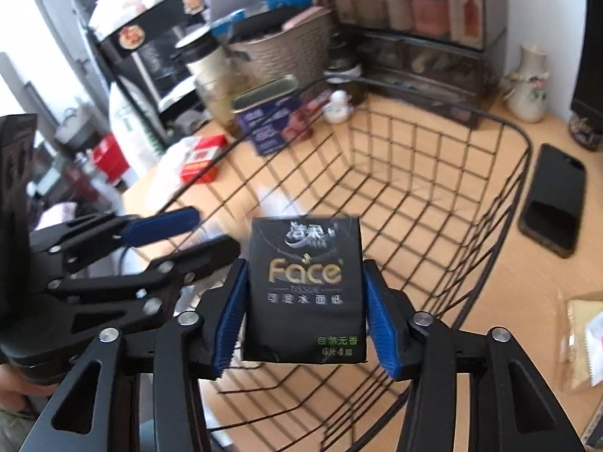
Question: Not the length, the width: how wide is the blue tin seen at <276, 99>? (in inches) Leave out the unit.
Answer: 3

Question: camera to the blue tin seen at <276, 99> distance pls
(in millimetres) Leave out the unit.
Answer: 335

